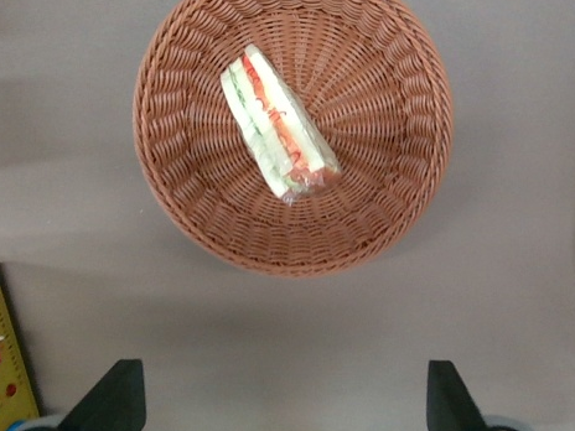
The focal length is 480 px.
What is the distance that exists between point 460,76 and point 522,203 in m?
0.157

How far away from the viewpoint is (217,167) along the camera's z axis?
0.502 meters

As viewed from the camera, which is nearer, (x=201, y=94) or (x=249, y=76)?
(x=249, y=76)

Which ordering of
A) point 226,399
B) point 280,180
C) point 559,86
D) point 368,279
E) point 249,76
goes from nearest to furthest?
point 280,180 < point 249,76 < point 559,86 < point 368,279 < point 226,399

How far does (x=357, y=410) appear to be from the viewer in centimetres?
61.0

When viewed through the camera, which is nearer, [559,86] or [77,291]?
[559,86]

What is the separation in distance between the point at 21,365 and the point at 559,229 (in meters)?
0.639

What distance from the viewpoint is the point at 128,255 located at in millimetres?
554

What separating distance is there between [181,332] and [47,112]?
0.283 m

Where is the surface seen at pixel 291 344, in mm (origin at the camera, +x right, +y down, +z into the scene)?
(6, 156, 582)

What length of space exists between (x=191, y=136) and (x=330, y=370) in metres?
0.325

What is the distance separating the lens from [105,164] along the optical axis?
1.704ft

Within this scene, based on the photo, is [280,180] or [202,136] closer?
[280,180]

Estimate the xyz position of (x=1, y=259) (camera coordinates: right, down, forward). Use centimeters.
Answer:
(-32.0, 4.9, 56.5)

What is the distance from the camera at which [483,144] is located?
1.597 ft

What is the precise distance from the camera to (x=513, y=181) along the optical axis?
49.8cm

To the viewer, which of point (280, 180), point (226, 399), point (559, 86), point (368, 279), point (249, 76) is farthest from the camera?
point (226, 399)

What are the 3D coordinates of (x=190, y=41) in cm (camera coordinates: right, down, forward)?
(-8.7, -15.6, 43.8)

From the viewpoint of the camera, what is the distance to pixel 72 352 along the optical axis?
0.603 meters

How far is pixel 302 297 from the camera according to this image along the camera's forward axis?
0.559 metres

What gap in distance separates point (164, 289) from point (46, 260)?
0.134 metres

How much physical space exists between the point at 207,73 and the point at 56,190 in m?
0.212

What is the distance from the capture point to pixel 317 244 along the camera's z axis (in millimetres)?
502
